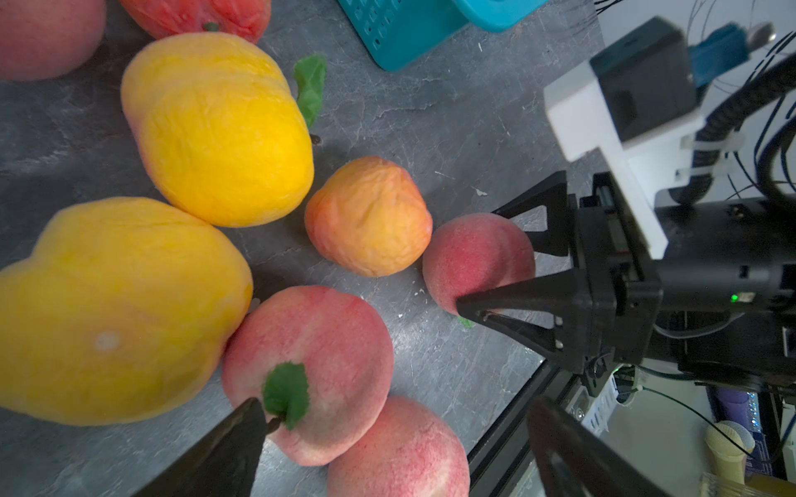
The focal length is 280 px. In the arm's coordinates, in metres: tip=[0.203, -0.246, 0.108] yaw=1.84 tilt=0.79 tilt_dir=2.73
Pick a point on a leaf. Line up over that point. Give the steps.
Leaf: pixel (311, 68)
Spot straight below the gripper: (363, 386)
Error right in the picture ≈ -0.020 m
Error up in the picture ≈ 0.141 m
Picture right, in the arm's axes = (cos(yaw), sin(yaw)) = (cos(1.84), sin(1.84)) = (-0.266, 0.964)
Picture up, in the arm's axes = (-sin(yaw), cos(yaw)) = (-0.964, -0.266)
Move = error right × picture right + error up × picture up = -0.020 × (-0.266, 0.964) + 0.141 × (-0.964, -0.266) = (-0.131, -0.057) m
Goal = tip + move = (0.203, -0.246) + (-0.131, -0.057) = (0.072, -0.303) m
Length of the move = √((-0.131)² + (-0.057)²) = 0.143 m
Lined up already (within 0.02 m)? 0.143 ≥ 0.02, so no
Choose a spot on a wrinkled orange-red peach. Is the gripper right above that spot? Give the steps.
Wrinkled orange-red peach: pixel (366, 216)
Spot straight below the gripper: (363, 386)
Error right in the picture ≈ 0.009 m
Error up in the picture ≈ 0.072 m
Picture right, in the arm's axes = (cos(yaw), sin(yaw)) = (cos(1.84), sin(1.84)) = (-0.266, 0.964)
Picture up, in the arm's axes = (-sin(yaw), cos(yaw)) = (-0.964, -0.266)
Move = error right × picture right + error up × picture up = 0.009 × (-0.266, 0.964) + 0.072 × (-0.964, -0.266) = (-0.072, -0.010) m
Goal = tip + move = (0.203, -0.246) + (-0.072, -0.010) = (0.131, -0.256) m
Length of the move = √((-0.072)² + (-0.010)²) = 0.073 m
Lined up (within 0.02 m)? 0.073 ≥ 0.02, so no
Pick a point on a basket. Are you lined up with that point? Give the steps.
Basket: pixel (402, 28)
Spot straight below the gripper: (363, 386)
Error right in the picture ≈ 0.038 m
Error up in the picture ≈ 0.194 m
Picture right, in the arm's axes = (cos(yaw), sin(yaw)) = (cos(1.84), sin(1.84)) = (-0.266, 0.964)
Picture up, in the arm's axes = (-sin(yaw), cos(yaw)) = (-0.964, -0.266)
Move = error right × picture right + error up × picture up = 0.038 × (-0.266, 0.964) + 0.194 × (-0.964, -0.266) = (-0.197, -0.015) m
Goal = tip + move = (0.203, -0.246) + (-0.197, -0.015) = (0.006, -0.261) m
Length of the move = √((-0.197)² + (-0.015)²) = 0.198 m
Lined up (within 0.02 m)? 0.198 ≥ 0.02, so no
